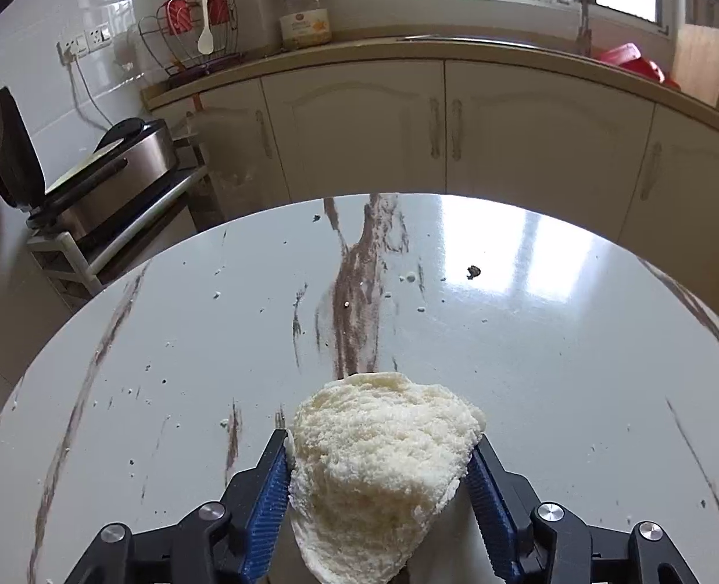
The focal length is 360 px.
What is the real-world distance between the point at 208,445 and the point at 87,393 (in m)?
0.11

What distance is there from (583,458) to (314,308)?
0.15 meters

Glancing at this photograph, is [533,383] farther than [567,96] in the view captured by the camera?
No

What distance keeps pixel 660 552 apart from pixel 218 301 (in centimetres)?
24.1

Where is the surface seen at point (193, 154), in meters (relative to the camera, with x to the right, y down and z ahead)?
(-0.426, -0.370, 0.845)

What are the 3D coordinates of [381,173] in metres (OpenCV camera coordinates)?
(0.050, -0.292, 0.872)

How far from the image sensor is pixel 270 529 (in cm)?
8.1

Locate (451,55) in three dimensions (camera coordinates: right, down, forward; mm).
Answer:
(175, -490, 620)

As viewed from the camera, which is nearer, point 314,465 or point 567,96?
point 314,465

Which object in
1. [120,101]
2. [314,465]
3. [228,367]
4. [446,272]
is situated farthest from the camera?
[120,101]

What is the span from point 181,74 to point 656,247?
1.39m

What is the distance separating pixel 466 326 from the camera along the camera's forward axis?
0.18 m

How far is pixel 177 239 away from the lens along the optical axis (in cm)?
87.5

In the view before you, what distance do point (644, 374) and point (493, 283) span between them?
3.97 inches

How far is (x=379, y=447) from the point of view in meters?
0.10

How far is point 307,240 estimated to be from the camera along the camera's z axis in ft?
0.84

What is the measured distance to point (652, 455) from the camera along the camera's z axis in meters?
0.11

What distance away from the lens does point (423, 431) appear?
4.07 inches

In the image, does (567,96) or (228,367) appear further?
(567,96)

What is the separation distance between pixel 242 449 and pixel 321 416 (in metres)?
0.06

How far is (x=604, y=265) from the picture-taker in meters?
0.21

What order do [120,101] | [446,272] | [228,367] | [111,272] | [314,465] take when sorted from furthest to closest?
[120,101], [111,272], [446,272], [228,367], [314,465]

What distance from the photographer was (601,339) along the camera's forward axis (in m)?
0.17
